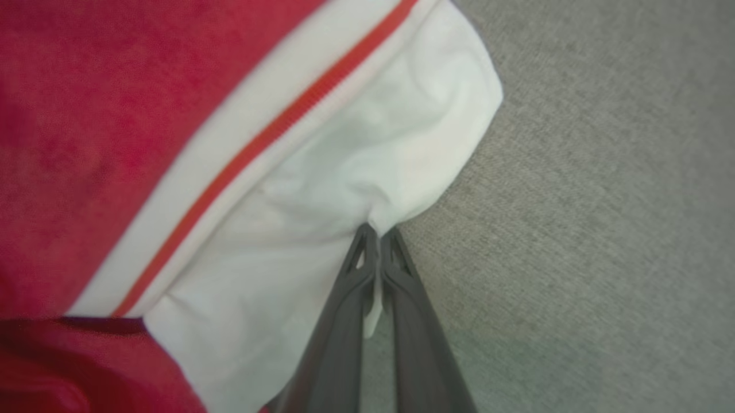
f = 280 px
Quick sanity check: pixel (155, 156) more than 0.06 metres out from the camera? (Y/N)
Y
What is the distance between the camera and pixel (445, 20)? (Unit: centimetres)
9.2 centimetres from the camera.
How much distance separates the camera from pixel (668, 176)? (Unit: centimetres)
Its depth is about 9.7 centimetres.
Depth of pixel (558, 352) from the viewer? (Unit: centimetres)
The camera is 9.8 centimetres from pixel (558, 352).
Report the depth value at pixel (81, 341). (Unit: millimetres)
Its depth is about 89 millimetres.
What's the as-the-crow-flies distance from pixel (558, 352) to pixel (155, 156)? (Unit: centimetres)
My estimate is 15.4 centimetres.
